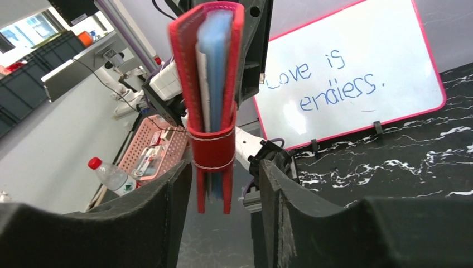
Q: How far away is the red card holder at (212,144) from the hand's fingertips in inches? Leave out the unit.
A: 1.7
